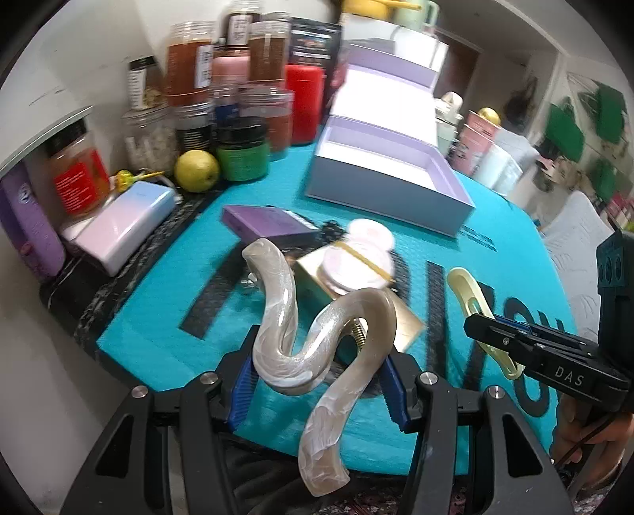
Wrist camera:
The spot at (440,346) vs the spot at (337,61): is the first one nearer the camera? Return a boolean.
True
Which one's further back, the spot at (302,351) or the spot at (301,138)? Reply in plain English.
In this photo, of the spot at (302,351) and the spot at (301,138), the more distant one is the spot at (301,138).
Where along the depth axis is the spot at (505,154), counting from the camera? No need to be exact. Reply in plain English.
The camera sees the spot at (505,154) at a depth of 0.41 m.
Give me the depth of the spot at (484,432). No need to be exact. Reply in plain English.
From where the picture was taken, the spot at (484,432) is about 0.05 m away.
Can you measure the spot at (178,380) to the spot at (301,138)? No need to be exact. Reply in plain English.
The actual distance between the spot at (178,380) and the spot at (301,138) is close to 0.41 m.
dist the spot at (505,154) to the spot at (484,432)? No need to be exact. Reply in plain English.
The direct distance between the spot at (505,154) and the spot at (484,432) works out to 0.64 m.
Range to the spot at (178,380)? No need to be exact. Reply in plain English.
The z-distance from the camera to the spot at (178,380) is 0.14 m.
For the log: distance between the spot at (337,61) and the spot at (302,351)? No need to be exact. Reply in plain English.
distance from the spot at (337,61) to the spot at (302,351) is roughly 0.57 m
